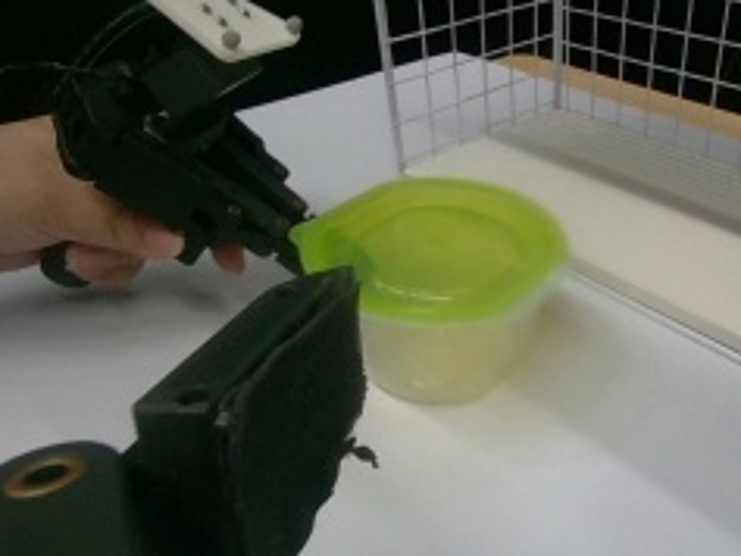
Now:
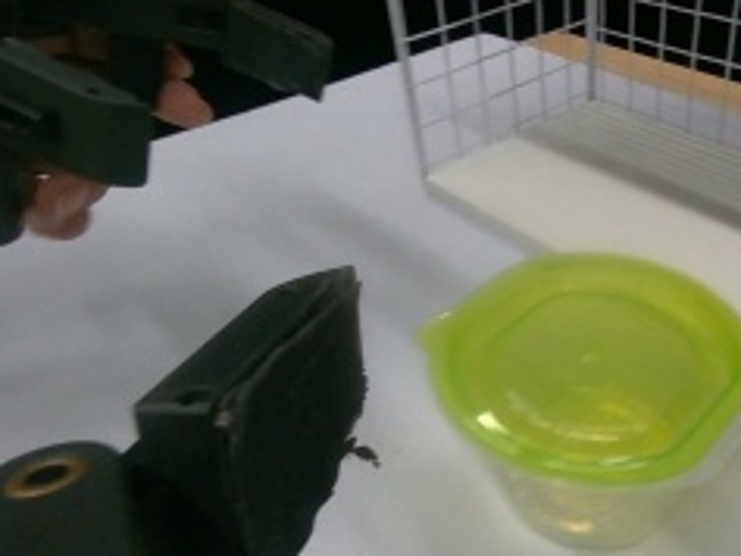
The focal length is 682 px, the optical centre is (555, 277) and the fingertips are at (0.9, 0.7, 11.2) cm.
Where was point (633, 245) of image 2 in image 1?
[595, 230]
